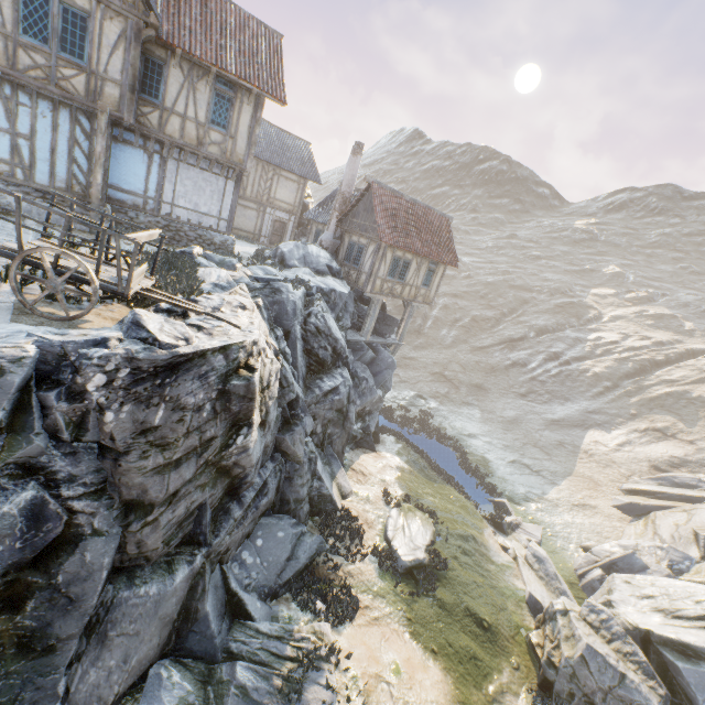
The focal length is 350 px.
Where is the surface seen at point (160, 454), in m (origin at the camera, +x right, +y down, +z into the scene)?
(-3.16, 1.67, 5.79)

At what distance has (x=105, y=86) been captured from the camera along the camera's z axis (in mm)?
11531

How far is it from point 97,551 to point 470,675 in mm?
11274

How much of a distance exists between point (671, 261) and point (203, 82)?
298ft

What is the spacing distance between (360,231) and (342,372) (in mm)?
9511

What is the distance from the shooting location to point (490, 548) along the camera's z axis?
16.9m

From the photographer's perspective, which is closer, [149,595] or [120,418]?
[120,418]

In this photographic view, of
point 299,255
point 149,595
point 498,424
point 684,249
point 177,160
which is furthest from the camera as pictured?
point 684,249

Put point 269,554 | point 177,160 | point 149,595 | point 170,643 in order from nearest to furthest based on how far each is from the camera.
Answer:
point 149,595
point 170,643
point 269,554
point 177,160

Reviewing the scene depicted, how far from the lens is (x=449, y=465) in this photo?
24.7 meters

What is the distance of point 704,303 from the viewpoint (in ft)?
171

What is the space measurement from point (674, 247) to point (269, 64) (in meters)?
96.0

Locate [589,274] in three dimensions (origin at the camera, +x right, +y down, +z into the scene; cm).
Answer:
(4323, -1414, 6419)

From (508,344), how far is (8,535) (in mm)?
44010

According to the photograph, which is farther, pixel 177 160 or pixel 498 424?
pixel 498 424

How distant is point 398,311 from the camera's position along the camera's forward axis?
4688 centimetres

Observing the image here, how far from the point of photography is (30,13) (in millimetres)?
10141

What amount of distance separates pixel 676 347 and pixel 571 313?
39.5 feet

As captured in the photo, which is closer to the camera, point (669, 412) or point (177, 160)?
point (177, 160)

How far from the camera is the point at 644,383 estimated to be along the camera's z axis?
35.0m

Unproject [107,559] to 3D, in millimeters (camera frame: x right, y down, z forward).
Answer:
(-3919, 3303, 5637)

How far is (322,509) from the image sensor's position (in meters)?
13.2

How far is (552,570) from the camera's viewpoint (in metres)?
16.3
